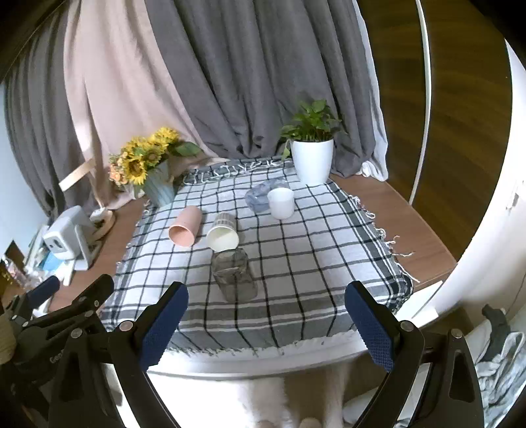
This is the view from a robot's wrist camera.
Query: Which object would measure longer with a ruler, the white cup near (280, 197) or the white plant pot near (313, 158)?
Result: the white plant pot
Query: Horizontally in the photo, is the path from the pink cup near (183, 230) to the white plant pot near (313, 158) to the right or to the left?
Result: right
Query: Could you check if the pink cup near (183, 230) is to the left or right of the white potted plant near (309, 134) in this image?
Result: left
